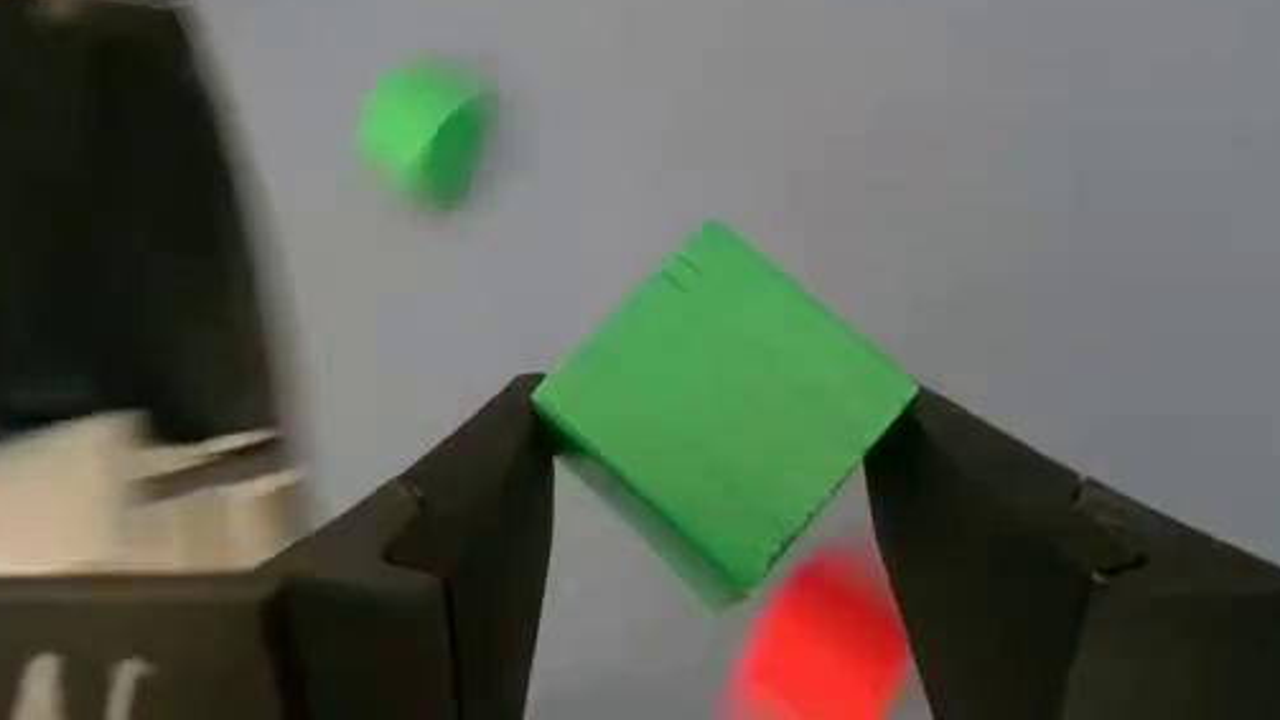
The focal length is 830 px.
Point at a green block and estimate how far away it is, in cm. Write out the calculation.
Position in the image: (726, 410)
Edges: (619, 305), (823, 505)
Size in the image = √((823 − 619)² + (505 − 305)²) = 286 px
Actual size ≈ 2.9 cm
Distance = focal length × actual size ÷ size in the image = 830 × 2.9 ÷ 286 = 8.4 cm
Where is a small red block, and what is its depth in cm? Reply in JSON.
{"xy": [828, 632], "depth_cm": 17.9}
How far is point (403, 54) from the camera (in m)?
0.274
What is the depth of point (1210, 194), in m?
0.151
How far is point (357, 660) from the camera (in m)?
0.045
